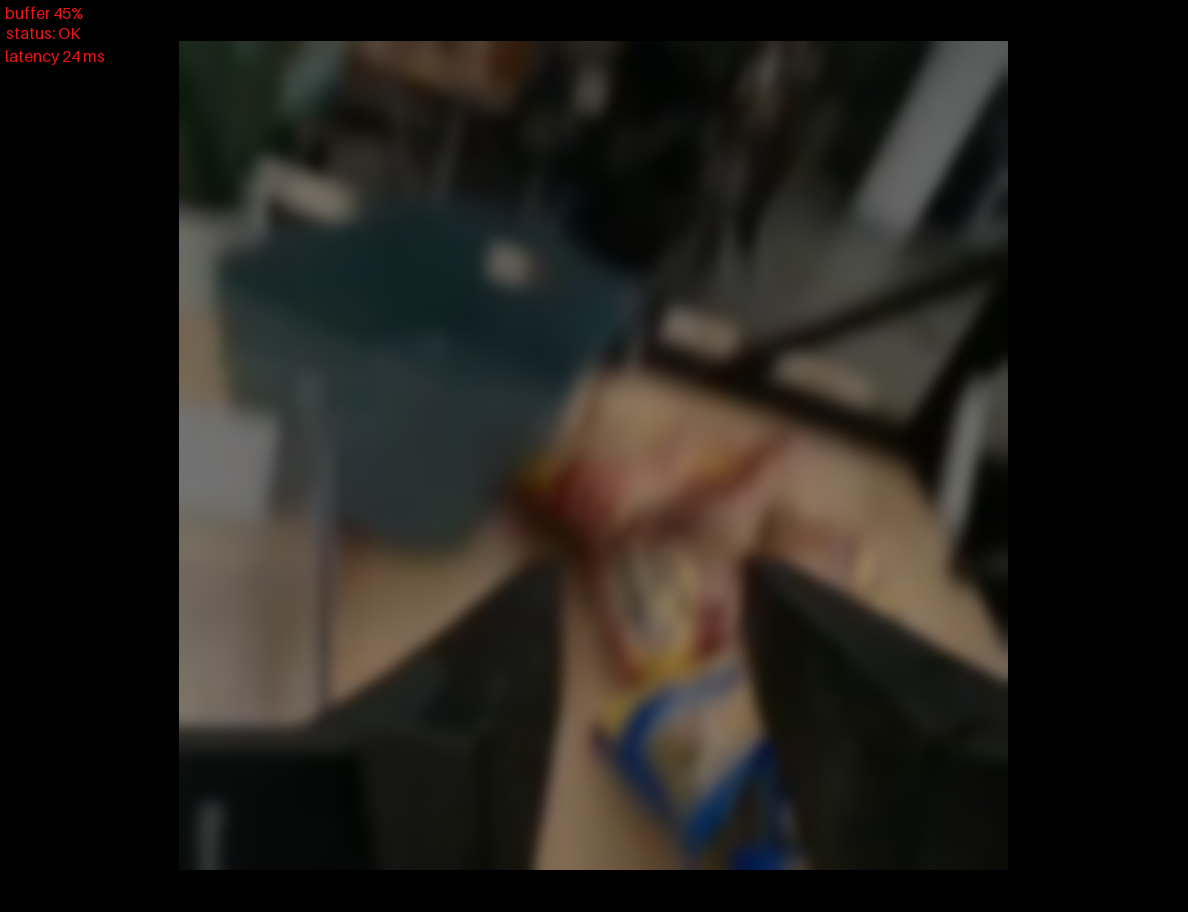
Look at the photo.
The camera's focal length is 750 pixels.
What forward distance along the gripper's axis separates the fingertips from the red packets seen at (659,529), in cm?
29.6 centimeters more.
